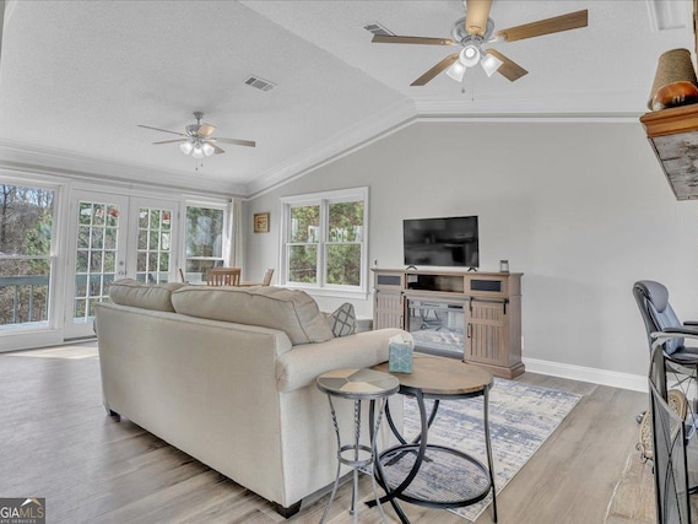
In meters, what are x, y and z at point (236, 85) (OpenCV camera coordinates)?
(-1.22, -1.92, 4.36)

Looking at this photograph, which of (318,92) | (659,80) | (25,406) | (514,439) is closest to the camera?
(659,80)

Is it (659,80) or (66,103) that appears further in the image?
(66,103)

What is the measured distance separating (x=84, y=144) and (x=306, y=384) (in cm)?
520

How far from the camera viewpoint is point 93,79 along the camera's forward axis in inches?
157

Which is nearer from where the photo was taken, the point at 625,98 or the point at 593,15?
the point at 593,15

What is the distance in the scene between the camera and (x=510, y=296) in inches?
160

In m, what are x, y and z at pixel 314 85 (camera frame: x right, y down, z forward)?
(-0.39, -2.04, 4.61)

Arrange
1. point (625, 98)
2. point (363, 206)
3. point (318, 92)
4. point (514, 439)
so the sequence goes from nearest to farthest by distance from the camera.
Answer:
1. point (514, 439)
2. point (625, 98)
3. point (318, 92)
4. point (363, 206)

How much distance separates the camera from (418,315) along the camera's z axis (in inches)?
191

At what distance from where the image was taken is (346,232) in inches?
242

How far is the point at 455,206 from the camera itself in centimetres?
492

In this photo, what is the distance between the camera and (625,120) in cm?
383

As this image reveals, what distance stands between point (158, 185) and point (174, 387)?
500 centimetres

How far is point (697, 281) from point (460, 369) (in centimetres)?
307

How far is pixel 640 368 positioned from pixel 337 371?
11.4ft

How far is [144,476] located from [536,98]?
475cm

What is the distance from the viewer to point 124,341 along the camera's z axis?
2.75 meters

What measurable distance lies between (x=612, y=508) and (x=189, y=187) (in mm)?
6811

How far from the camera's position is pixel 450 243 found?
4.68 meters

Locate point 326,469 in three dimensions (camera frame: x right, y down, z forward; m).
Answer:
(-0.11, 1.01, 1.95)

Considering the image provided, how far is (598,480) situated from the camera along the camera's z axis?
83.5 inches
